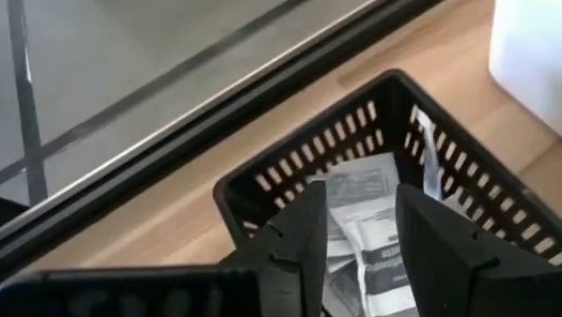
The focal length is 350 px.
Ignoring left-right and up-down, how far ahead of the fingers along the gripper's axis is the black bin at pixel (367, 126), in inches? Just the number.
3.4
